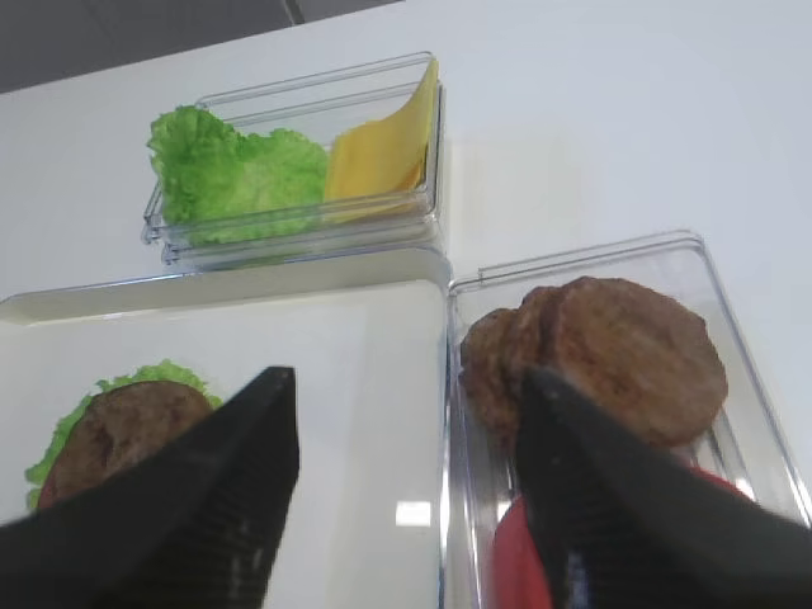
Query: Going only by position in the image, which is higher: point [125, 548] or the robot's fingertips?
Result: the robot's fingertips
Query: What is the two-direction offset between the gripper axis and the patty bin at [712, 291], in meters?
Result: 0.152 meters right, 0.048 meters down
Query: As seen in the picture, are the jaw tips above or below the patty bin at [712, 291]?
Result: below
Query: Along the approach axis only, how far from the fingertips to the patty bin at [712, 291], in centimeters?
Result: 18.1 centimeters
